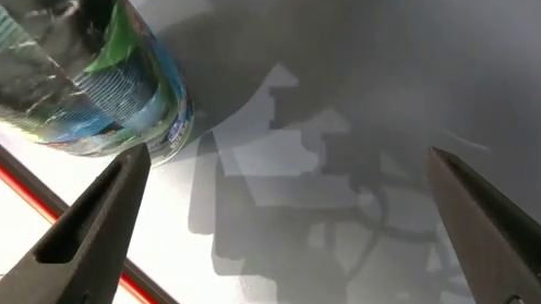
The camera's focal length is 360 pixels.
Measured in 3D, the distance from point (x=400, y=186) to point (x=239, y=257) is 0.114 m.
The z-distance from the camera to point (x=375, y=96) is 0.243 m.
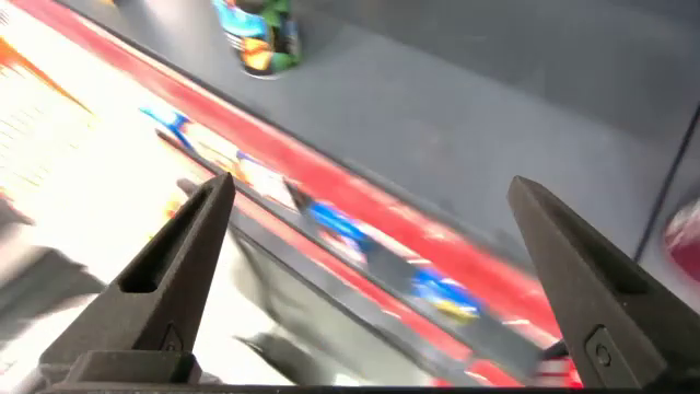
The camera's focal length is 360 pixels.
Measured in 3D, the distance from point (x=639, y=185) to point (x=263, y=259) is 1.049 m.
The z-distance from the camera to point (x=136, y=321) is 0.070 m.
